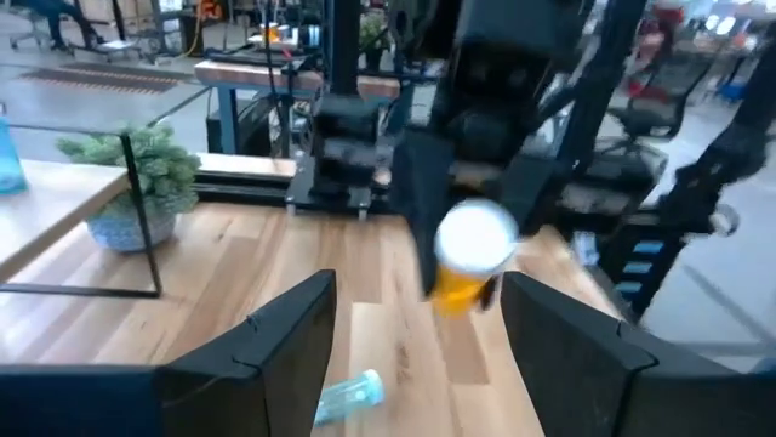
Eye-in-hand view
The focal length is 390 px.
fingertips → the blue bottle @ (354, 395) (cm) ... 25
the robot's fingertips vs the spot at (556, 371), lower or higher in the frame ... higher
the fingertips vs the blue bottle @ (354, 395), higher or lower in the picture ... higher
